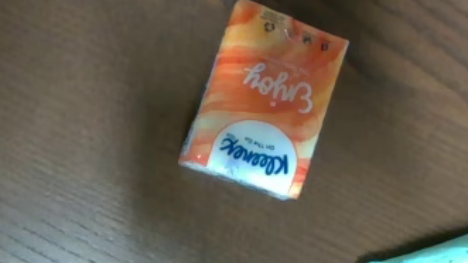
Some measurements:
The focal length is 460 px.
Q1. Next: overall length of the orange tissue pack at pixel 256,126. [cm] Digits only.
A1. 7.4

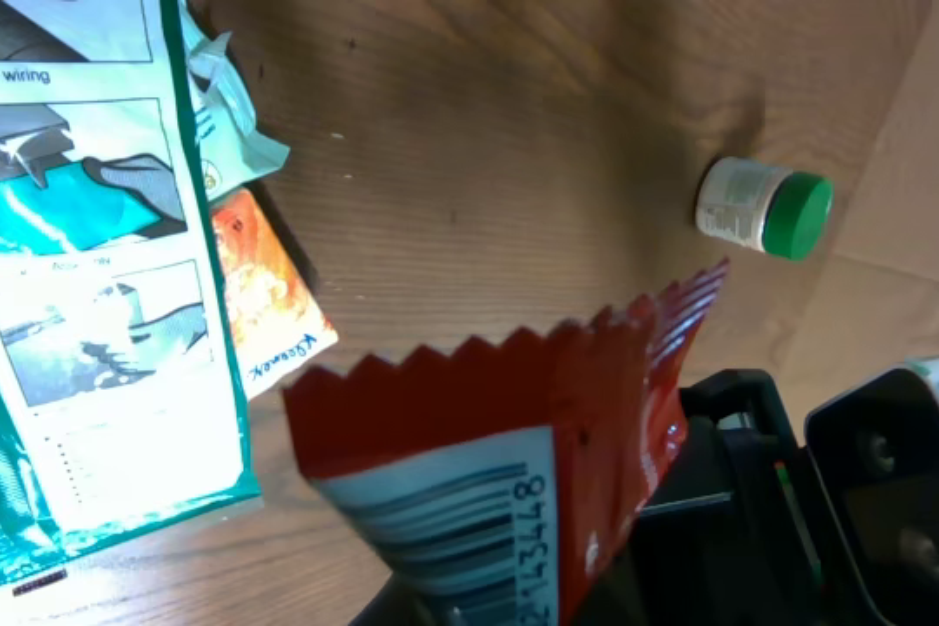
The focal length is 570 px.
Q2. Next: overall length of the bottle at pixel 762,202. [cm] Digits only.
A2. 9.7

